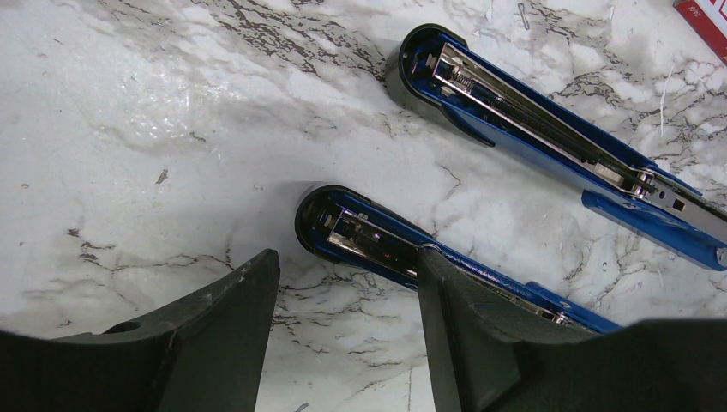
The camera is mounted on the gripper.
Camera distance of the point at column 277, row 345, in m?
~0.165 metres.
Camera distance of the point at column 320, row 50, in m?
~0.147 metres.
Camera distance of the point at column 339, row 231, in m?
~0.145 metres.
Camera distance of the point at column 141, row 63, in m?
~0.128 metres.
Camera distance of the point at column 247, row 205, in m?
~0.149 metres.
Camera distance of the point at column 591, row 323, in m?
~0.210 metres.
